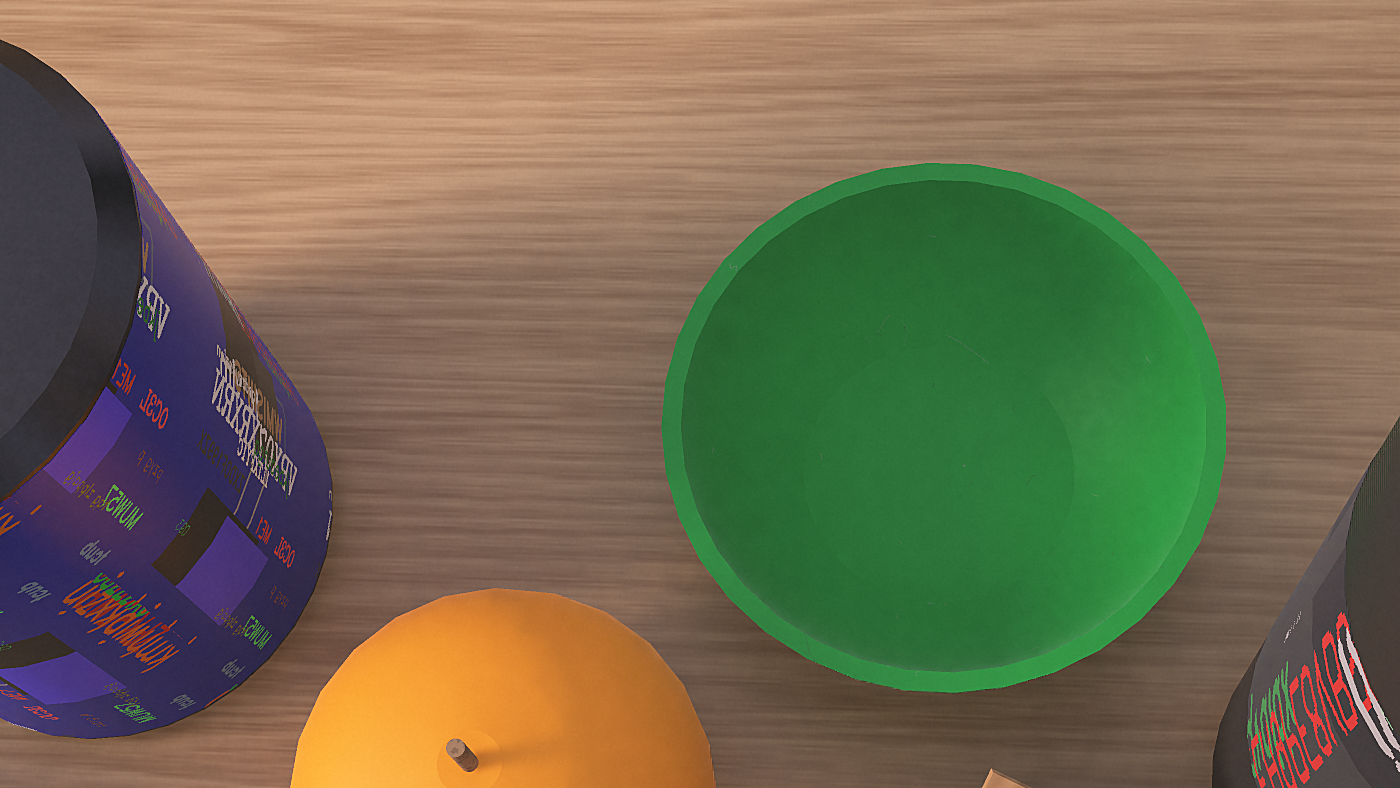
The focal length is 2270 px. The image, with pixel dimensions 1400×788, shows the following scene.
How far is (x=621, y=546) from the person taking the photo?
0.375m

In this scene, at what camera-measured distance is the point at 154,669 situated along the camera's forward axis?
0.342 metres

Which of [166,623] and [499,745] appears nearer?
[499,745]

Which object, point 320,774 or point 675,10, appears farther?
point 675,10

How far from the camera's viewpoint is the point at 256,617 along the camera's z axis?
1.164 feet

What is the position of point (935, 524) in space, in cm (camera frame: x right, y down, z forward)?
(3.8, 2.1, 36.8)

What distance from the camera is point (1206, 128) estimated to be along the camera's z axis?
392 mm

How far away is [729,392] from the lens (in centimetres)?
36.5

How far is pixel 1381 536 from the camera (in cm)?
22.7

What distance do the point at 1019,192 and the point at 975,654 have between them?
0.073 meters

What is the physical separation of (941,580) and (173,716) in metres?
0.125

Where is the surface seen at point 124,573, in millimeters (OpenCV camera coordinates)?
(-78, 24, 310)

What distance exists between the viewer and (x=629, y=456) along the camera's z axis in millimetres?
380

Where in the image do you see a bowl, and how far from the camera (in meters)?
[944,427], 0.373 meters

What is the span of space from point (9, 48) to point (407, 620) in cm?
9.6

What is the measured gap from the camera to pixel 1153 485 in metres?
0.355

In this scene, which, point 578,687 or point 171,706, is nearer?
point 578,687

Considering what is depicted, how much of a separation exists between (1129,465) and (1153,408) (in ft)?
0.033
